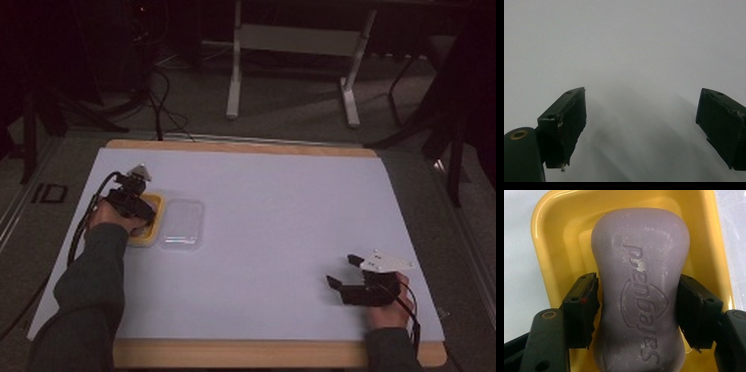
[INFO] range to the yellow dish at [554, 235]: 87 mm.
[INFO] camera proximity the spot at pixel [619, 326] vs the spot at pixel [579, 222]: The spot at pixel [619, 326].
[INFO] farther from camera (the spot at pixel [623, 265] vs the spot at pixel [725, 201]): The spot at pixel [725, 201].
[INFO] sensor-to-spot at pixel [583, 266] distance: 104 mm.
[INFO] the spot at pixel [741, 273] z-depth: 117 mm.
[INFO] camera range to the spot at pixel [734, 272]: 117 mm.
